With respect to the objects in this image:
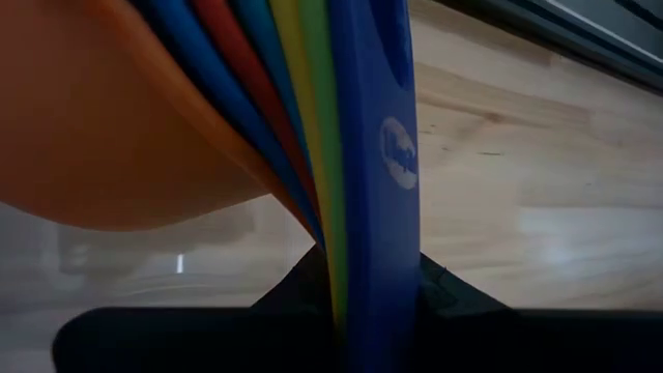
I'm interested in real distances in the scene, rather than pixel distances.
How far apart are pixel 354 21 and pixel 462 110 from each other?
0.685 feet

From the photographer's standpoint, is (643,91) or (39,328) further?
(643,91)

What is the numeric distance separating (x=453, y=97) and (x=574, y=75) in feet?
0.515

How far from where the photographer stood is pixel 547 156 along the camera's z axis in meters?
0.287

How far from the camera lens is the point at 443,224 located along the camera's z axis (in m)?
0.234

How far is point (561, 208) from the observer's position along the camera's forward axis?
30.4cm

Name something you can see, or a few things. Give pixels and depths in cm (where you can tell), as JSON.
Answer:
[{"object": "measuring cups", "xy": [155, 123]}, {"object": "stacked flat handles", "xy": [374, 238], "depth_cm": 5.5}]

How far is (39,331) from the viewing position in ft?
0.433

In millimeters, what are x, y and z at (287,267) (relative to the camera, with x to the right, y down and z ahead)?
(-25, 42, 180)

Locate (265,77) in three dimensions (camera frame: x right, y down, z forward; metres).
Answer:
(-0.012, -0.019, 0.057)

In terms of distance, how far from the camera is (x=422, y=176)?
8.72 inches

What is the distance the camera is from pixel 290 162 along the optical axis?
6.2 centimetres

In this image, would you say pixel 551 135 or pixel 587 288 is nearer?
pixel 551 135

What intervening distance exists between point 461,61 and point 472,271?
0.502 ft

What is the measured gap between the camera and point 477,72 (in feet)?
0.783

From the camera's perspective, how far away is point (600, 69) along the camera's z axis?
31.9cm

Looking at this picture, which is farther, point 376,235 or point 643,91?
point 643,91
